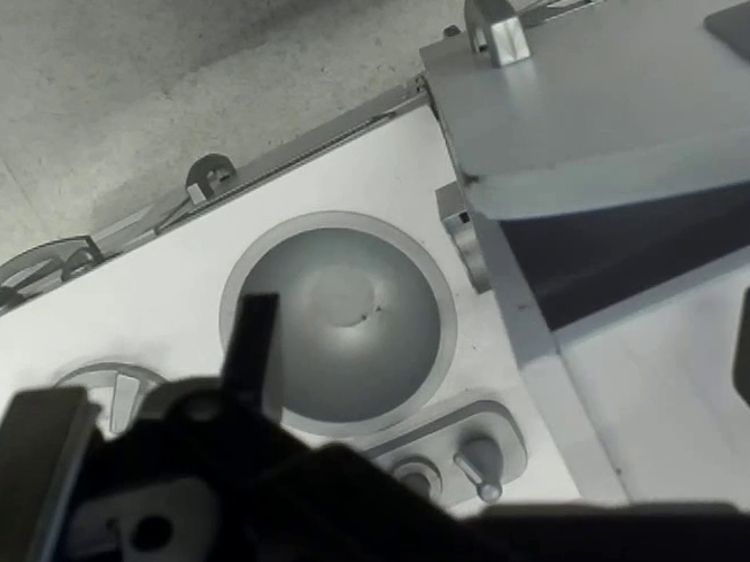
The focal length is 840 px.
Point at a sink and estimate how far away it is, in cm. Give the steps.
Position in the image: (363, 335)
Edge pixels: (271, 231), (414, 413)
Size in pixels = sqrt((414 - 271)^2 + (413 - 231)^2) = 231 px
Physical size ≈ 17.3 cm
Depth = focal length * physical size / size in pixels = 840 * 17.3 / 231 = 62.9 cm
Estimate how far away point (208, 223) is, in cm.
60.1
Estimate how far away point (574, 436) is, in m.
0.195
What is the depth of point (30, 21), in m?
1.011
